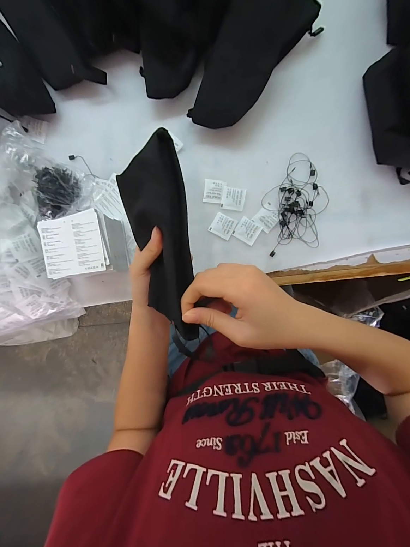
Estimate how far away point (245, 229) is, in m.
0.39
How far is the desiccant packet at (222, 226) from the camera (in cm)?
39.6
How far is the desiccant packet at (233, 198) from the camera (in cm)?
39.2
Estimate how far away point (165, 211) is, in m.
0.21
